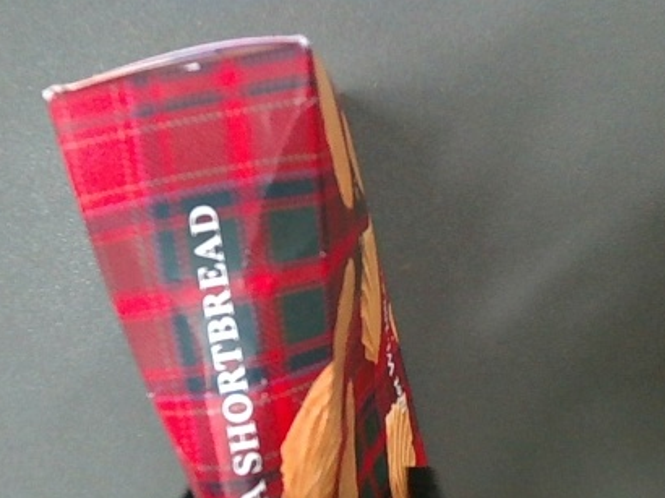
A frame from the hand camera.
Operator: Of the red cookie box near (258, 364) and point (599, 0), is the latter farther from the camera? (Y/N)
Robot: Y.
Operator: What's the camera's distance to point (257, 244)? In m, please. Number only.
Robot: 0.090
Operator: What's the depth to point (261, 200)? In m, please. Number only.
Robot: 0.090
Operator: Is the distance from the camera to point (338, 377) smaller than the distance from the camera to point (419, 111)? (Y/N)
Robot: Y.
